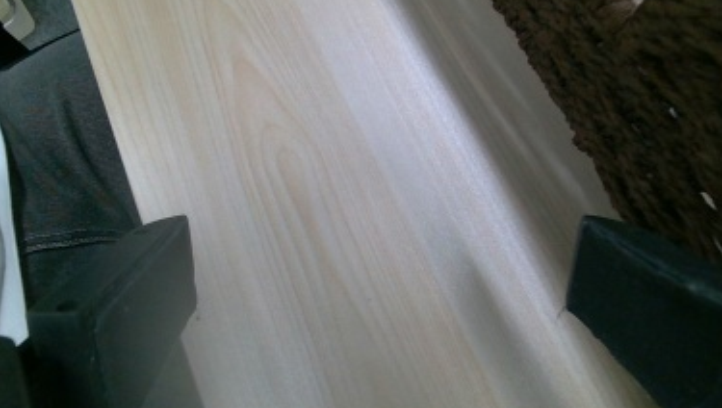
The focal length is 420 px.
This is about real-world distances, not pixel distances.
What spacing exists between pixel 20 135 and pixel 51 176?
37 millimetres

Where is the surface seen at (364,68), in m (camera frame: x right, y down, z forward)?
(0.002, -0.059, 0.183)

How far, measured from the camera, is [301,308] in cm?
16.7

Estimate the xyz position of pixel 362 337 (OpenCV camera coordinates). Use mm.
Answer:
(1, 52, 162)

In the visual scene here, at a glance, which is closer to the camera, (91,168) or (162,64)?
(162,64)

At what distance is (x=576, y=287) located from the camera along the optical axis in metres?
0.096

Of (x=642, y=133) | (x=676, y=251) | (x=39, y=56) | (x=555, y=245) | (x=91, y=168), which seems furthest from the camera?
(x=39, y=56)

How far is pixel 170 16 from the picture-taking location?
0.205 m

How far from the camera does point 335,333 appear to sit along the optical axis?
16.4 centimetres

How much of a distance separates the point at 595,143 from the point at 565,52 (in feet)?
0.108

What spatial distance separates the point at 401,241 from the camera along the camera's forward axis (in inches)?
6.54

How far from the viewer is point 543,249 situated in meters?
0.158

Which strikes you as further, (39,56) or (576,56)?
(39,56)

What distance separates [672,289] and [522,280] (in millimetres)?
88

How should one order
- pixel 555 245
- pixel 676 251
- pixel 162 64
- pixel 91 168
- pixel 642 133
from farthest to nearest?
pixel 91 168 → pixel 162 64 → pixel 555 245 → pixel 642 133 → pixel 676 251

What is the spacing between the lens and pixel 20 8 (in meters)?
1.008

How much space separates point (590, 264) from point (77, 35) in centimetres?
38.2

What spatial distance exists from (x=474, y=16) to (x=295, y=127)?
0.295ft

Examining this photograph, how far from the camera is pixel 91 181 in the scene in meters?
0.287

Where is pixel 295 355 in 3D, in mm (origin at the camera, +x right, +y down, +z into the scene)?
(-26, 60, 164)

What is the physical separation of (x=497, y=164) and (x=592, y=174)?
3.4 centimetres

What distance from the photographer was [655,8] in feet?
0.309

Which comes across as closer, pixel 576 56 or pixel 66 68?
pixel 576 56
